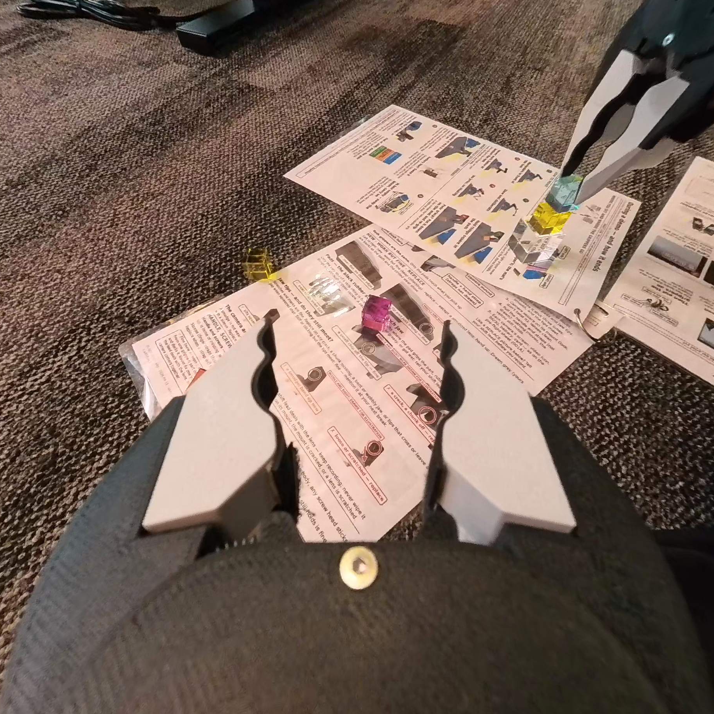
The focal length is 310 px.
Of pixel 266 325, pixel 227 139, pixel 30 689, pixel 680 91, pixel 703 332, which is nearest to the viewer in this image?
pixel 30 689

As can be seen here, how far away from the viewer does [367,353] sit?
1.038 feet

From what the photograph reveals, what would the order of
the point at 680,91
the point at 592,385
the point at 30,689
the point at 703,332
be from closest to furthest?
the point at 30,689 < the point at 680,91 < the point at 592,385 < the point at 703,332

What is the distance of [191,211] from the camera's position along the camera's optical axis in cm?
41.4

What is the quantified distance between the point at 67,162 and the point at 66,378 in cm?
37.5

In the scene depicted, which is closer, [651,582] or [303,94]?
[651,582]

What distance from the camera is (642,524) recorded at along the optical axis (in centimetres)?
6.0

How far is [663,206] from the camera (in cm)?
43.3

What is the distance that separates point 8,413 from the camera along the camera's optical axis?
0.928 ft

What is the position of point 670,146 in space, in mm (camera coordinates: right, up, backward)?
(266, 180, -259)

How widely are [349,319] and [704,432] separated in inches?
13.67

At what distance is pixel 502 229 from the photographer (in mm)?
408

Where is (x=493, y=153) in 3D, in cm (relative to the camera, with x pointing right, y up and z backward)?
(21.6, 32.5, -49.1)

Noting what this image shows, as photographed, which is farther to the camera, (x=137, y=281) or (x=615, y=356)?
(x=137, y=281)

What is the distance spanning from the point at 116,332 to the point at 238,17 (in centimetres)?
78.0

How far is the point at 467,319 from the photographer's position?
0.337 m

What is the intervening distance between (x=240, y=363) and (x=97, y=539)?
0.185 feet

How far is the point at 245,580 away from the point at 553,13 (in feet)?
4.385

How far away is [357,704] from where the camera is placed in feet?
0.126

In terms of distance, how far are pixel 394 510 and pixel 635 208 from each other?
522 millimetres

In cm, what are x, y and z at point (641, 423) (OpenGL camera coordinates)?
(26.1, -6.1, -28.4)

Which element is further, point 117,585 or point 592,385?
point 592,385

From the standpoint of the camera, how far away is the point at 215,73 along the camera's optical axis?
1.991ft
